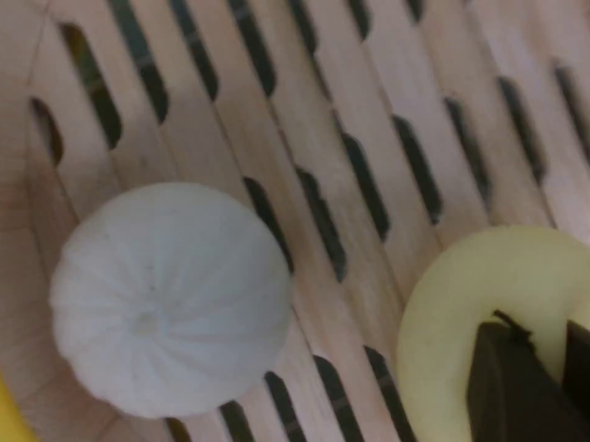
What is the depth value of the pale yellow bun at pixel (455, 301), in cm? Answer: 11.1 centimeters.
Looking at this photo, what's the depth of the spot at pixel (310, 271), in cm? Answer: Roughly 14.4 centimeters from the viewpoint.
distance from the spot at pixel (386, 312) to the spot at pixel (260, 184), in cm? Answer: Best guess: 4.7 centimeters.
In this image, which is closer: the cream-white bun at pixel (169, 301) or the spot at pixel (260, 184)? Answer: Pretty sure it's the cream-white bun at pixel (169, 301).
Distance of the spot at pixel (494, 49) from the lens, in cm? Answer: 14.2 centimeters or so.
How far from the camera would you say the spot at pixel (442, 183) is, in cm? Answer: Roughly 14.4 centimeters.
